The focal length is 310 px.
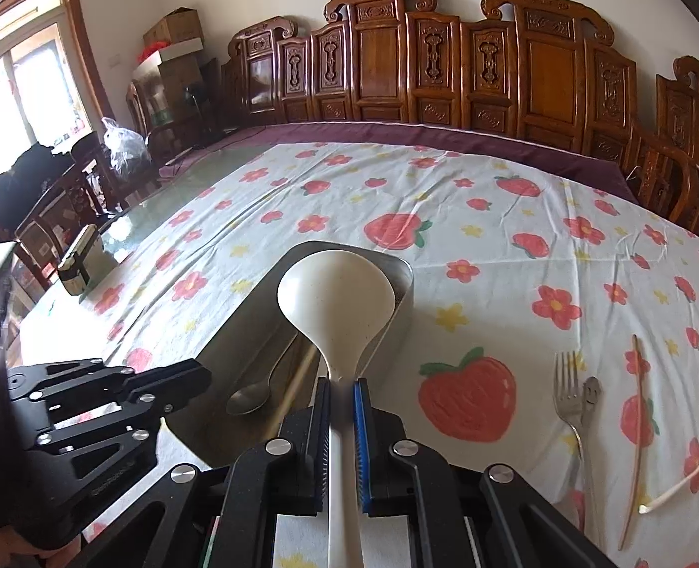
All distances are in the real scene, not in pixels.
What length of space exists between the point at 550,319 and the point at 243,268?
34.5 centimetres

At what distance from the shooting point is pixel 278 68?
1276 mm

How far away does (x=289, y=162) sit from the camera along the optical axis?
24.12 inches

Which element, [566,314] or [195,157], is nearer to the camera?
[566,314]

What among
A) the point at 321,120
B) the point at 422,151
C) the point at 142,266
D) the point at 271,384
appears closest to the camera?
the point at 271,384

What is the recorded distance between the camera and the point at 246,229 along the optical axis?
0.433 m

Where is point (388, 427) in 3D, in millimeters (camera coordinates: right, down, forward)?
(13, 44, 88)

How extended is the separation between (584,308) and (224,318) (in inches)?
14.82

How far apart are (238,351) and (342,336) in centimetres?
15.7

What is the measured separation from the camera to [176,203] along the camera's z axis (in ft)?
1.948

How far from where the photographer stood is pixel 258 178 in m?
0.581

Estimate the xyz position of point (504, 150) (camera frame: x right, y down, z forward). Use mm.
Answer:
(485, -431, 816)

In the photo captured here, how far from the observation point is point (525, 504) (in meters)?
0.048

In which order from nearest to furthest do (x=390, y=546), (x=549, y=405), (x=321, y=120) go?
(x=390, y=546) < (x=549, y=405) < (x=321, y=120)

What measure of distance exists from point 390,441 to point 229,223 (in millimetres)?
451

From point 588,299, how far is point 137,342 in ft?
1.671

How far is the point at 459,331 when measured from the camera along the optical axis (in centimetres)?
25.2

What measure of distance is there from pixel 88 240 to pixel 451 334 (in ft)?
2.216

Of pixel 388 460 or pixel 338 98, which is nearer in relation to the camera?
pixel 388 460

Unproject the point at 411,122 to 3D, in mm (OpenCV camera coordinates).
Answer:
(255, -667, 1122)

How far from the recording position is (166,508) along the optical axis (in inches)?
1.79

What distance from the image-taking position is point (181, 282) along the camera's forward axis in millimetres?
369
